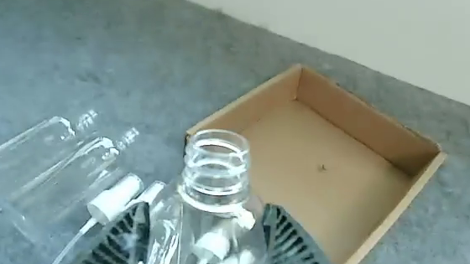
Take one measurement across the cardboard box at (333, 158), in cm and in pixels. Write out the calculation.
Actual span ≈ 15.4 cm
Endpoints: (253, 90), (399, 215)
Apparent span = √((399 - 253)² + (215 - 90)²) = 192 px
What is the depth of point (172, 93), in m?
0.39
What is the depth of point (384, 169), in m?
0.34
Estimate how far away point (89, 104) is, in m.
0.36
